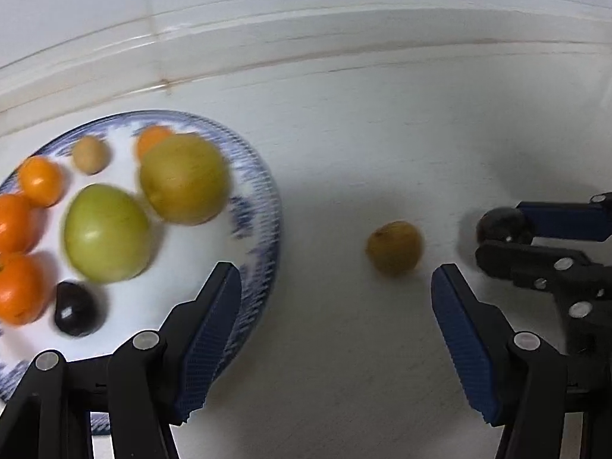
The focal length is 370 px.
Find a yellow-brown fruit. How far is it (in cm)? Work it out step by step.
Pixel: (394, 248)
Edges: (370, 263), (422, 236)
Apparent size = sqrt((422 - 370)^2 + (263 - 236)^2) = 59 px
Real size: about 2.8 cm
Depth = focal length * real size / apparent size = 370 * 2.8 / 59 = 17.6 cm
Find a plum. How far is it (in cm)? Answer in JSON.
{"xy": [501, 224], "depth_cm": 15.7}
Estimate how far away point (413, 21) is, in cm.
33.3
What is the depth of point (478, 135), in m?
0.259
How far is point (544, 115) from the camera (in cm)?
28.7
